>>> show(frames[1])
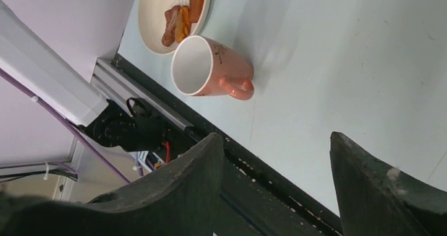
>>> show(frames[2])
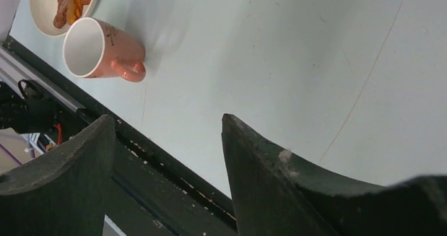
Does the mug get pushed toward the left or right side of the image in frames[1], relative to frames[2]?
Right

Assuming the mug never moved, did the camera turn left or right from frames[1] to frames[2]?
Right

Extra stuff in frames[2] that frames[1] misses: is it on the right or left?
Right

